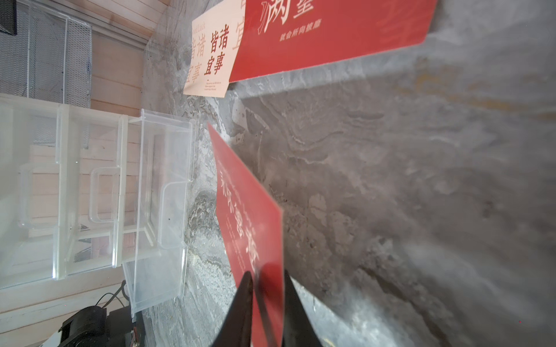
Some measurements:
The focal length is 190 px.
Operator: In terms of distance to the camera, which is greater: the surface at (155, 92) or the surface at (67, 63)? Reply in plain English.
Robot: Probably the surface at (67, 63).
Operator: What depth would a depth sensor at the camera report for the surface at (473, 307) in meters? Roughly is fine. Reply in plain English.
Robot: That's 0.06 m.
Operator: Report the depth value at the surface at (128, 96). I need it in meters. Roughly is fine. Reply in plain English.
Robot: I'd say 0.68 m.
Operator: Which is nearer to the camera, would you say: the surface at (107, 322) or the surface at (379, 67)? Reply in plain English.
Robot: The surface at (379, 67) is nearer.
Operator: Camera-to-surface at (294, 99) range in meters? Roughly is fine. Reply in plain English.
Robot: It's roughly 0.12 m from the lens.
